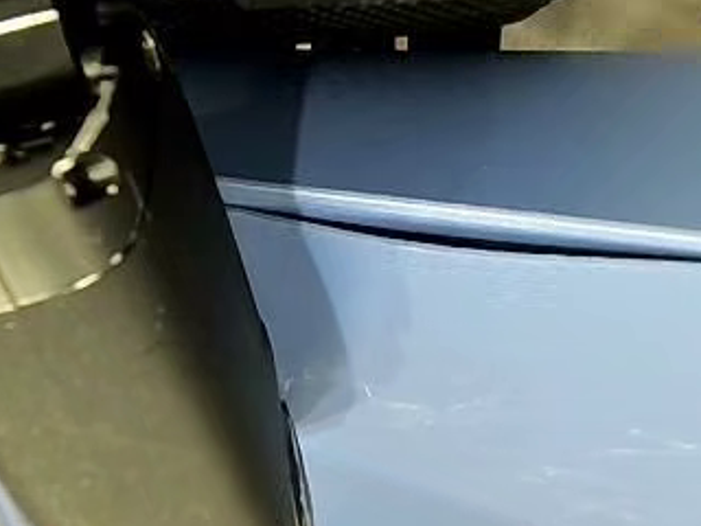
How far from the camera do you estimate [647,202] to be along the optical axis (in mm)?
86

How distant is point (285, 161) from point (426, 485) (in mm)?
68

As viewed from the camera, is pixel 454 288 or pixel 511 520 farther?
pixel 511 520

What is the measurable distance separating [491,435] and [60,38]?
89 mm

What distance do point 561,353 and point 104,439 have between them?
64mm

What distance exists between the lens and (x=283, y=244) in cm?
8.4

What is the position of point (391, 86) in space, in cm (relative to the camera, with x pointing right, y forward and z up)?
(0.6, 9.7, 2.6)

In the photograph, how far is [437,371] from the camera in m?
0.101

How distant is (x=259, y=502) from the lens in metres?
0.075

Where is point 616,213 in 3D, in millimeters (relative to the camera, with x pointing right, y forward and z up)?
(32, 84, 6)

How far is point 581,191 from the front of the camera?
0.284ft

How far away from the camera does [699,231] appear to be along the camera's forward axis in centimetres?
8.4

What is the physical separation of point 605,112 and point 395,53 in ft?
0.102

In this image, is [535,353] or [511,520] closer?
[535,353]

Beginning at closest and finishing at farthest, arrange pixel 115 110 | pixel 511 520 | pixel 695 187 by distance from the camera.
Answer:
pixel 115 110 < pixel 695 187 < pixel 511 520

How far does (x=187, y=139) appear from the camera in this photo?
0.207 ft

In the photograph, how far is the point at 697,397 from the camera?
0.343 feet

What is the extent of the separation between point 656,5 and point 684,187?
588 mm

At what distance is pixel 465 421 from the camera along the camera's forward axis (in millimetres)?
109

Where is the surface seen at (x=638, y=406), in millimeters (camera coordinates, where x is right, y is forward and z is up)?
(42, 107, -21)

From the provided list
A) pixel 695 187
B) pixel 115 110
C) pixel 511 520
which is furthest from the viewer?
pixel 511 520

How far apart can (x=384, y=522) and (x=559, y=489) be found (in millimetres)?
33

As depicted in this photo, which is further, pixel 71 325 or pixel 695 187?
pixel 695 187
